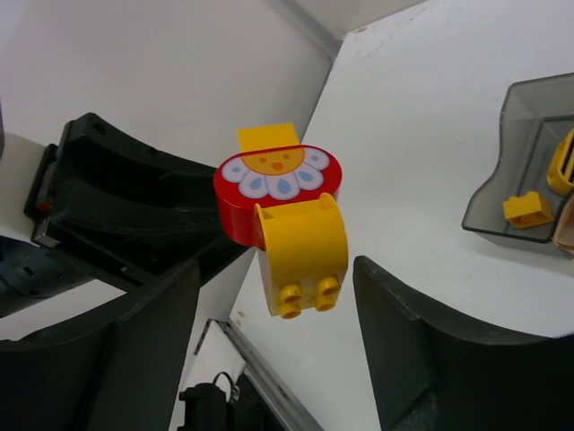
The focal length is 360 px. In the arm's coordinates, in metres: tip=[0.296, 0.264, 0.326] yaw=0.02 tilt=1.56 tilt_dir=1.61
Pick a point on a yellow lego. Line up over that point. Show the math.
Yellow lego: at (529, 210)
Going straight down, the gripper lands at: (276, 263)
Error right in the image ≈ 0.050 m
Error up in the image ≈ 0.132 m
Image right, in the arm's axes = (cos(yaw), sin(yaw)) = (cos(0.02), sin(0.02)) = (1.000, 0.020)
Image up, in the arm's axes = (-sin(yaw), cos(yaw)) = (-0.020, 1.000)
Move = error right · image right + error up · image up = 0.050 · (1.000, 0.020) + 0.132 · (-0.020, 1.000) = (0.047, 0.133) m
Goal = tip + move = (0.296, 0.264) + (0.047, 0.133) = (0.343, 0.397) m
Length of the move = √(0.047² + 0.133²) = 0.141 m
Lined up before the move (within 0.02 m)? 0.141 ≥ 0.02, so no
